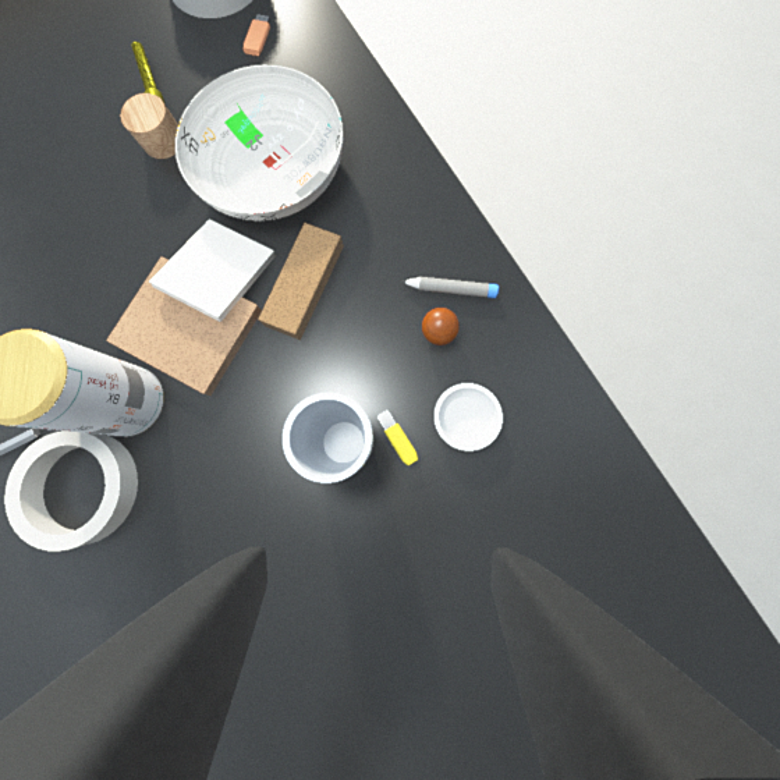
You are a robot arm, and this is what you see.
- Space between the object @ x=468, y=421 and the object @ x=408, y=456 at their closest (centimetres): 2.6
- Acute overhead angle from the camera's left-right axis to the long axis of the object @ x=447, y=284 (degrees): 7
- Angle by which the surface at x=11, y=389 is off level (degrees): 0
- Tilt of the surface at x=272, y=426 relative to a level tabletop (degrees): 0
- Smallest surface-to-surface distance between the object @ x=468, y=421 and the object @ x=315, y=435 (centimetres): 5.8
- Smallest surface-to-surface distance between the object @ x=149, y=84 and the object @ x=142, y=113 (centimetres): 1.4
